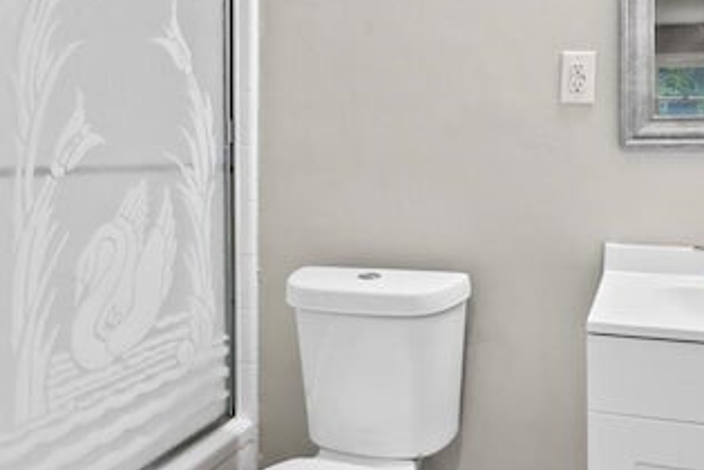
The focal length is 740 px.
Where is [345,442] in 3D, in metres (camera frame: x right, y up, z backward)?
(-0.01, -0.46, -1.76)

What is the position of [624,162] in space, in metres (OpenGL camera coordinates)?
(0.62, 0.17, -1.64)

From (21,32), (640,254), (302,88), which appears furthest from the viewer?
(302,88)

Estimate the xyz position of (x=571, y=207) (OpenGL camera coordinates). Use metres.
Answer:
(0.51, 0.07, -1.70)

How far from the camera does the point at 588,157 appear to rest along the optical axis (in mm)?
1665

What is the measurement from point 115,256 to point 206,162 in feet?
1.29

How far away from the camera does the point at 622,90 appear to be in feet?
5.27

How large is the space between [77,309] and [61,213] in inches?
7.5

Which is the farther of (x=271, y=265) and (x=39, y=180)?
(x=271, y=265)

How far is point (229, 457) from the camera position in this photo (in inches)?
77.6

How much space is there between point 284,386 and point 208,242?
0.45 metres

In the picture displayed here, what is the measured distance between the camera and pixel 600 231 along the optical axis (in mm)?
1680

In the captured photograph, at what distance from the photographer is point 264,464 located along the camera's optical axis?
2137mm

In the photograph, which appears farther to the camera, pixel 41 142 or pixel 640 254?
pixel 640 254

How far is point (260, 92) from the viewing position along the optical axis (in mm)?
1980

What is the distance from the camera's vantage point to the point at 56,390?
145 cm

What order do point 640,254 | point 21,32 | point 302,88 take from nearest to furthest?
point 21,32, point 640,254, point 302,88

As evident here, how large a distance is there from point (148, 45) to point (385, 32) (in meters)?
0.58

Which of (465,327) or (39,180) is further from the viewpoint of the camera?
(465,327)

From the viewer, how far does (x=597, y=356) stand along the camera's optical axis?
51.0 inches

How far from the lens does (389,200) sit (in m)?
1.87

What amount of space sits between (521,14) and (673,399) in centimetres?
92

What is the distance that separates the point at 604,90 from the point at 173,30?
1001 mm
